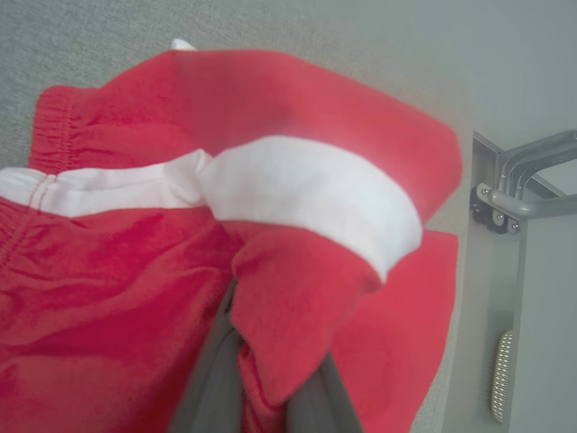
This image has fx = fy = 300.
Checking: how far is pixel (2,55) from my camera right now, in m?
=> approx. 0.113 meters
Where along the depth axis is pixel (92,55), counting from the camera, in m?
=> approx. 0.133 meters
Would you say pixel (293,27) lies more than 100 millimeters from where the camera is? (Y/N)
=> Y
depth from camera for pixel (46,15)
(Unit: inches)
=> approx. 4.9 inches
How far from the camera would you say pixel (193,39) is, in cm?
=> approx. 16.1 centimeters
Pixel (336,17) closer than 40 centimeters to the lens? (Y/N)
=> Y
